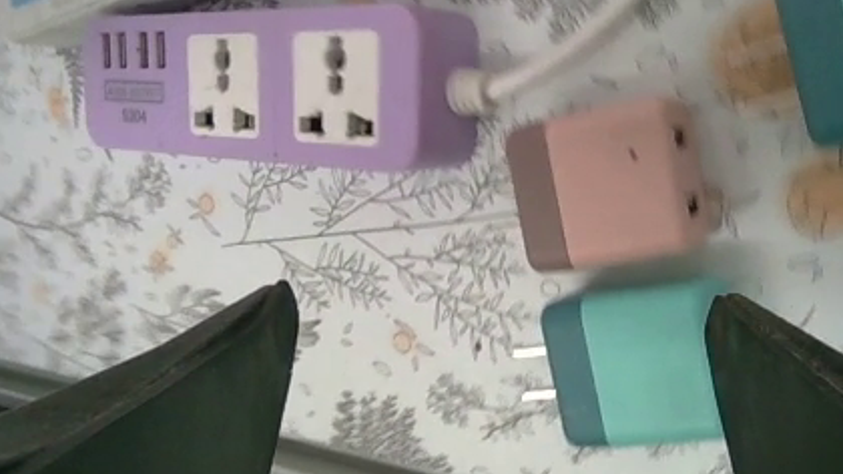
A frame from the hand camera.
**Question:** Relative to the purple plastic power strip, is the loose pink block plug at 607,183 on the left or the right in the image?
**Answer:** right

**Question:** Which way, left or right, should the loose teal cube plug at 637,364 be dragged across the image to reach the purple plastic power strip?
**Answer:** left

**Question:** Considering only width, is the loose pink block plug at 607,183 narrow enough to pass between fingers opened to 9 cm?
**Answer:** Yes.

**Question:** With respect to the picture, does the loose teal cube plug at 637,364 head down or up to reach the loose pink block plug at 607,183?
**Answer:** up

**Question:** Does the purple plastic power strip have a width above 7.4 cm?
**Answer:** No.

